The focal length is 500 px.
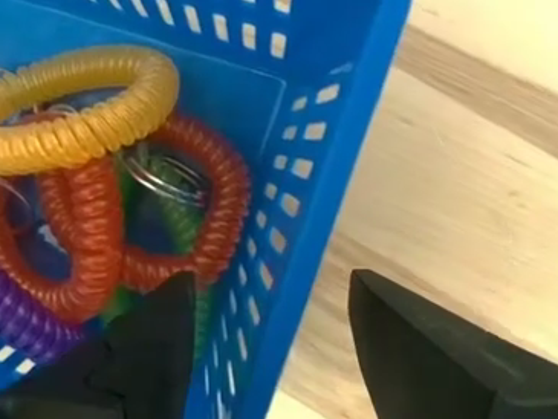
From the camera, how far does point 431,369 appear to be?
0.244 feet

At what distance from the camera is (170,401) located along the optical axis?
0.08 metres

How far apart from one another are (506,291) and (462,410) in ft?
0.26

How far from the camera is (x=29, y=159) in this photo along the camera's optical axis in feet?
0.34

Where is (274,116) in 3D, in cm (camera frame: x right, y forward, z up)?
(-0.2, 13.4, 2.5)

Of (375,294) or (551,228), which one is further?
(551,228)

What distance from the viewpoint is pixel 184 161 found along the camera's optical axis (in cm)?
12.9

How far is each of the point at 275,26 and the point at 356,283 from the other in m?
0.06

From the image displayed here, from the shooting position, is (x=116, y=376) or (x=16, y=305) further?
(x=16, y=305)

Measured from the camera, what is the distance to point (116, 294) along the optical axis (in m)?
0.13

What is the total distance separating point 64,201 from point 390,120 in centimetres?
8.6

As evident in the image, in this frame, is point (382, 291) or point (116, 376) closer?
point (116, 376)

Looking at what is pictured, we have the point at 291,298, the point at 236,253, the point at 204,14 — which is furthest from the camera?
the point at 236,253

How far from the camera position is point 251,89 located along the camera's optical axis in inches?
5.30

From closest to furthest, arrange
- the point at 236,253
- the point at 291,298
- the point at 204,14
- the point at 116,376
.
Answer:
1. the point at 116,376
2. the point at 291,298
3. the point at 204,14
4. the point at 236,253

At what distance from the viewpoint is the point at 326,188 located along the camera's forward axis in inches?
3.17

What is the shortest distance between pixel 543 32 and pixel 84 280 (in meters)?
0.13

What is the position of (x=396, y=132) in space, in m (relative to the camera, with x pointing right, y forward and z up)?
(0.031, 0.136, 0.021)

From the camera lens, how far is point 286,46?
0.11 metres

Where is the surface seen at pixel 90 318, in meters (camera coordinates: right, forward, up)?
(-0.048, 0.123, -0.028)

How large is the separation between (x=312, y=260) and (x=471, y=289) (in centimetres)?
7.4

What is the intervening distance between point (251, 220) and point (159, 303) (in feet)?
0.16

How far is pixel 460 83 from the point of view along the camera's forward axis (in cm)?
13.4
